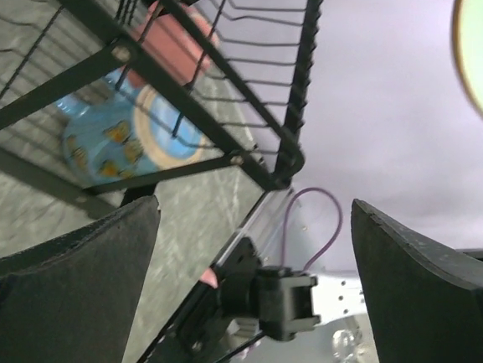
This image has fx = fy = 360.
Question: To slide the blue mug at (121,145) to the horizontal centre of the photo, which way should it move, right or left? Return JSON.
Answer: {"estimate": "right"}

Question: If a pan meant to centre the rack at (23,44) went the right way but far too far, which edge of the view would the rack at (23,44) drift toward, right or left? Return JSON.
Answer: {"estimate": "right"}

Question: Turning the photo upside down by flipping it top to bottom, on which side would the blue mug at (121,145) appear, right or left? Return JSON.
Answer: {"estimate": "left"}

